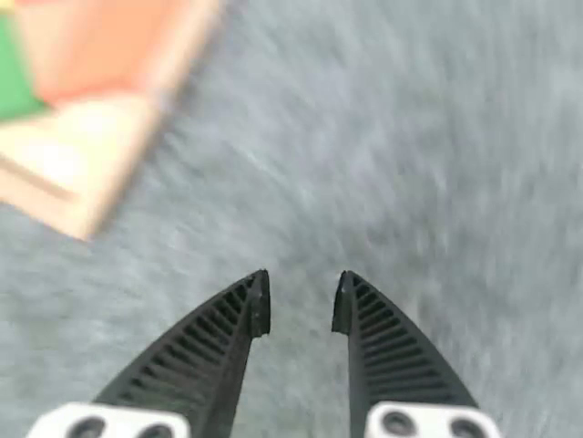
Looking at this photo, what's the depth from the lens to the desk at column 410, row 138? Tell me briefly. 7.0 inches.
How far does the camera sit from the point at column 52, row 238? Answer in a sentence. I'd say 6.1 inches.
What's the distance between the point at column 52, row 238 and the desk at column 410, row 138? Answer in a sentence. They're about 5.9 inches apart.
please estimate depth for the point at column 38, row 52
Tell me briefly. Somewhere near 5.9 inches.
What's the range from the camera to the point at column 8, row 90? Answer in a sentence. It's roughly 5.8 inches from the lens.
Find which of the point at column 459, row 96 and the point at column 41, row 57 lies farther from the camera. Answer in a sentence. The point at column 459, row 96 lies farther out.
